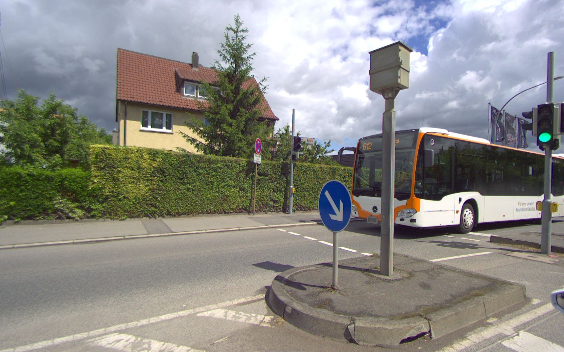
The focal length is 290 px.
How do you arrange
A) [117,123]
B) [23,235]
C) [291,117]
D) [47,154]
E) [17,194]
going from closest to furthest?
[23,235]
[17,194]
[47,154]
[291,117]
[117,123]

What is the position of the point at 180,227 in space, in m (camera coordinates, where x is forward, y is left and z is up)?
(8.12, 2.92, -1.34)

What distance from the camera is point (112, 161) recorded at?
8715mm

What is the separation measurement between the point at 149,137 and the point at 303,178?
1388cm

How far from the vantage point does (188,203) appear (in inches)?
396

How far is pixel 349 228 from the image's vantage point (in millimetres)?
9072

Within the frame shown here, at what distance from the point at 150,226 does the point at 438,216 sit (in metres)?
8.12

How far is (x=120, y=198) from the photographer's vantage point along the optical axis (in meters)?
8.95

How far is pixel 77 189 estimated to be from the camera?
8.36m

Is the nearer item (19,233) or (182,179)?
(19,233)

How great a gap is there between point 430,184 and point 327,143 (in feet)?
61.6

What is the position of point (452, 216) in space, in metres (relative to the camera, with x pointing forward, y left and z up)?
(8.59, -4.99, -1.09)

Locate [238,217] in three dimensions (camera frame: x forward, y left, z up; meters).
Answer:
(10.13, 1.61, -1.32)

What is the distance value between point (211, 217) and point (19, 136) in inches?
227

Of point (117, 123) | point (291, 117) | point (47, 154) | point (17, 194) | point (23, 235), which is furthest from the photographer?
point (117, 123)

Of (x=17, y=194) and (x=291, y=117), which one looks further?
(x=291, y=117)

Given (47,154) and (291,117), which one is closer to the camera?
(47,154)

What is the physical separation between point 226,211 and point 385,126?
313 inches

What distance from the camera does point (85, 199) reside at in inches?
335

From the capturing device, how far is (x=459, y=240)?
724 centimetres

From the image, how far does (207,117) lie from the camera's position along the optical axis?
51.4ft

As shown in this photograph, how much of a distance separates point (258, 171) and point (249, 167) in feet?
1.30

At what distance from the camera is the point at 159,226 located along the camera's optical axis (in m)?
8.18
